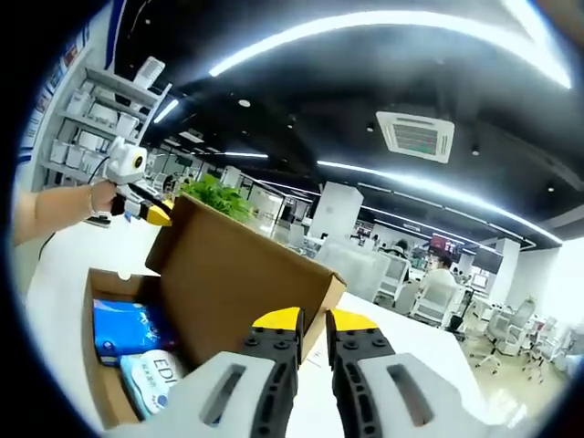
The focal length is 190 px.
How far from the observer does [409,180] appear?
11.583ft

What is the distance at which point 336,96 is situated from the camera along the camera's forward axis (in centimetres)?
213.7

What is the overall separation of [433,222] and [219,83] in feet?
19.57

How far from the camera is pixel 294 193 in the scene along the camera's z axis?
202.39 inches

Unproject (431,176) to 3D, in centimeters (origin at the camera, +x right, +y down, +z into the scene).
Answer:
(237.7, -88.1, 307.0)

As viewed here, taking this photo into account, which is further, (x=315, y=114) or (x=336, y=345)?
(x=315, y=114)

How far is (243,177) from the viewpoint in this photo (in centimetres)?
508.6

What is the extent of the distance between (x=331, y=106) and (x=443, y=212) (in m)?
4.07

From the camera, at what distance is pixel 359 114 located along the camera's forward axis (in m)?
2.34

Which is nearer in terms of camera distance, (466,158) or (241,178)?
(466,158)

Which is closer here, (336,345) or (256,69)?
(336,345)

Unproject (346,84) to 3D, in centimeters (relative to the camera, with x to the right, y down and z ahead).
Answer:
(47.1, -167.3, 185.7)

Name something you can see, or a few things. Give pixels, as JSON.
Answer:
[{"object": "shoe box", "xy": [104, 402]}]

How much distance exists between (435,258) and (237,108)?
4.51 m

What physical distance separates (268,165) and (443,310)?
5.07 metres

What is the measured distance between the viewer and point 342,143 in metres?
3.34

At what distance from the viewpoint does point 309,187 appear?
202.14 inches

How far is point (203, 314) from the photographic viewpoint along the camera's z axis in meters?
0.18
